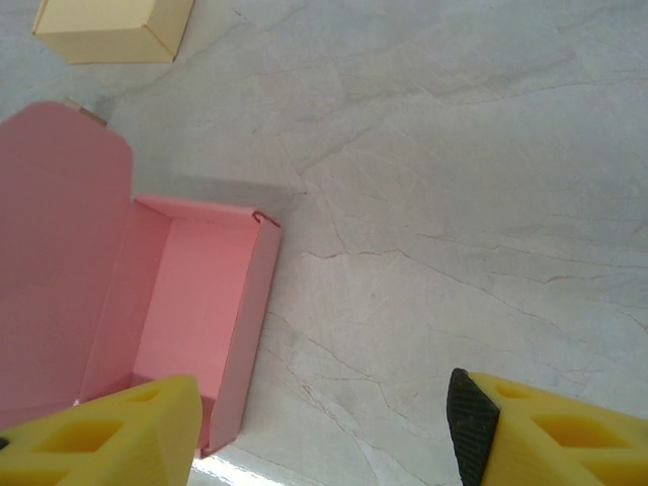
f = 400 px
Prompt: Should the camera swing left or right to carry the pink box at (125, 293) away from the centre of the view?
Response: right

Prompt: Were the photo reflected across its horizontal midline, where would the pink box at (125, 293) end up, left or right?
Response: left

